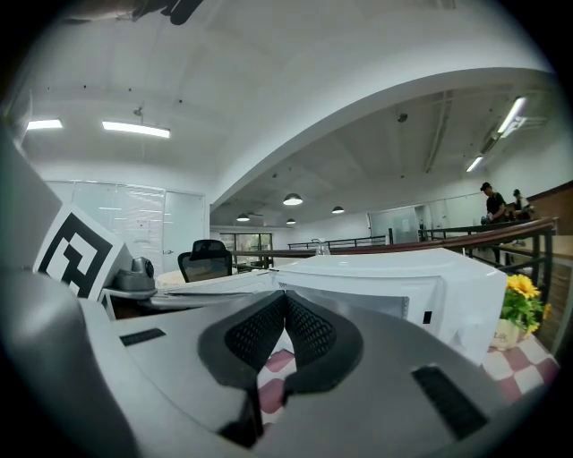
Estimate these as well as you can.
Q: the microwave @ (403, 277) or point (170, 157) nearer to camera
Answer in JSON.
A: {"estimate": "microwave @ (403, 277)"}
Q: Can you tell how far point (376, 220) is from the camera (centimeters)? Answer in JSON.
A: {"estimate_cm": 500.5}
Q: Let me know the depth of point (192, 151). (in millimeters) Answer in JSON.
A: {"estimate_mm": 2604}
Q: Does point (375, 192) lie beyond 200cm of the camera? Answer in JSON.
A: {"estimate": true}
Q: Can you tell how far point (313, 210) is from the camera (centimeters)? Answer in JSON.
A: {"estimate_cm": 601.4}
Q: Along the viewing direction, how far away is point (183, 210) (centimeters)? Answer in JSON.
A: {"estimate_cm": 243.4}
